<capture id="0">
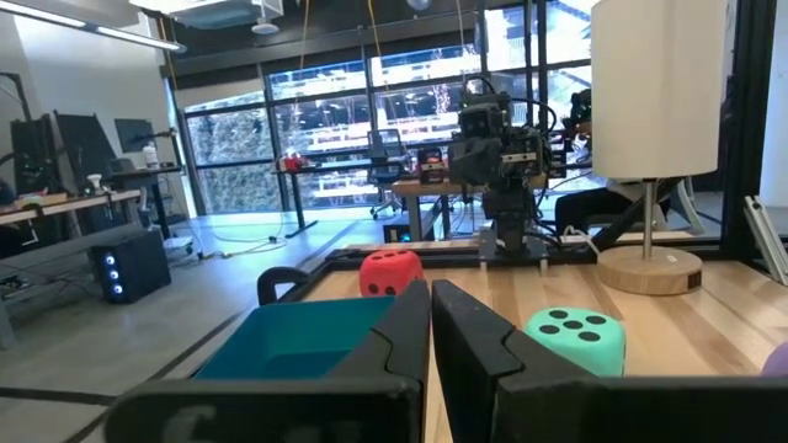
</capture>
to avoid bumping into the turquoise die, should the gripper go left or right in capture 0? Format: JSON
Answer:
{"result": "left"}
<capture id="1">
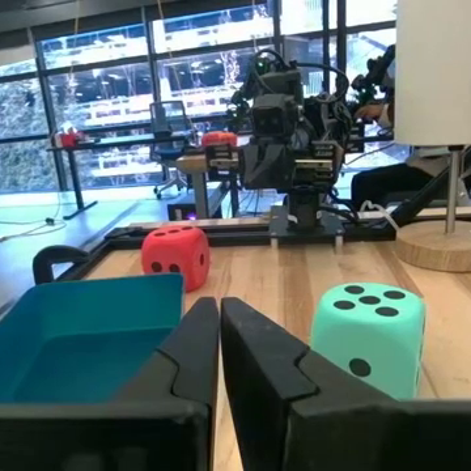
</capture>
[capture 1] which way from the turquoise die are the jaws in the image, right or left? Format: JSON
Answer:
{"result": "left"}
